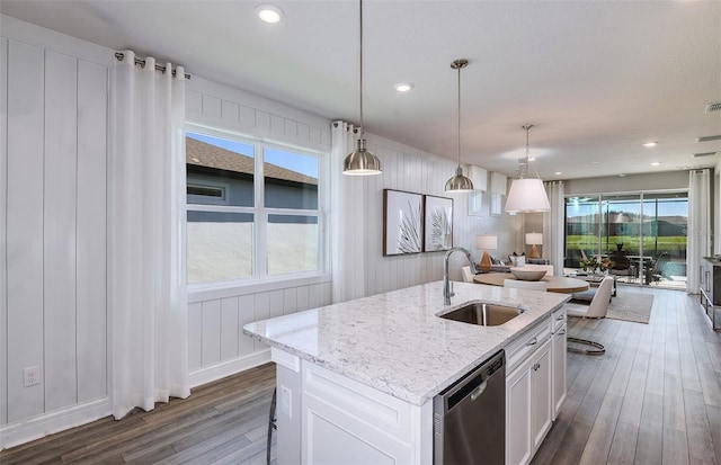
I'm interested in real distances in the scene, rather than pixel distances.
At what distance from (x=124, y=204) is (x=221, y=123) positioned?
1.09 meters

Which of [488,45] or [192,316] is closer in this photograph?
[488,45]

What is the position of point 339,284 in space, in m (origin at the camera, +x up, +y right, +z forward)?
(-0.59, -0.24, 3.98)

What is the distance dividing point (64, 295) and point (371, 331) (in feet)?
7.03

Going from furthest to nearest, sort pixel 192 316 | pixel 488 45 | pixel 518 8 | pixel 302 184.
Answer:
pixel 302 184 > pixel 192 316 > pixel 488 45 > pixel 518 8

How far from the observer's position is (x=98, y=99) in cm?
247

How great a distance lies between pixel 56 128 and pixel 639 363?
5.36m

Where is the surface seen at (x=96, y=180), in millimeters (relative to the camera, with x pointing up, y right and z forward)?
(367, -1868, 2459)

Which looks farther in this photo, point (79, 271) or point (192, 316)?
point (192, 316)

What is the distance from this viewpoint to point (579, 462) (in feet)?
6.63

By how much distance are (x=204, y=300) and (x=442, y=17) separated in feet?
9.14

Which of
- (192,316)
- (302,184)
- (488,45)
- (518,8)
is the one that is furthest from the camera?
(302,184)

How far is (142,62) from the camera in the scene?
2.57 m

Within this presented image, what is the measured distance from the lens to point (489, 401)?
1.43 meters

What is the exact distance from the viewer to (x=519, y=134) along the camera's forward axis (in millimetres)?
4578

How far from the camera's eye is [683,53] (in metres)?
2.44

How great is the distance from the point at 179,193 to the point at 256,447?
192cm

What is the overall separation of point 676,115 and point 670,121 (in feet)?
0.78

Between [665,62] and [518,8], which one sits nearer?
[518,8]

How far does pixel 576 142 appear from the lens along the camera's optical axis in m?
4.97

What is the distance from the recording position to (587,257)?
871 centimetres

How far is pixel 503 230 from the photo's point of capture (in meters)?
8.57

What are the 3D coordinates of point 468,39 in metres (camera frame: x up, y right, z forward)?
(1.28, 0.71, 2.31)
